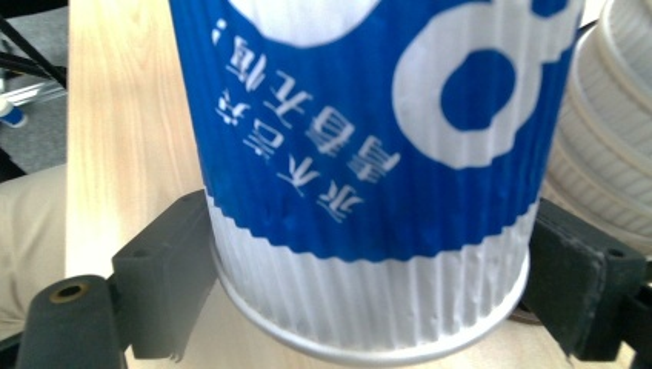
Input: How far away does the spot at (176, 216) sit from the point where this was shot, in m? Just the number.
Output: 0.078
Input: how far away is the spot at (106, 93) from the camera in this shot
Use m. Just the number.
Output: 0.303
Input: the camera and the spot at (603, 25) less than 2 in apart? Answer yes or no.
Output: no
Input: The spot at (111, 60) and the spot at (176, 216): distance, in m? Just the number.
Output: 0.326
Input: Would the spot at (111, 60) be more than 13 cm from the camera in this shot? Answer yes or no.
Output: yes
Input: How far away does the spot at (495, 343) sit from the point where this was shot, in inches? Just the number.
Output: 7.5
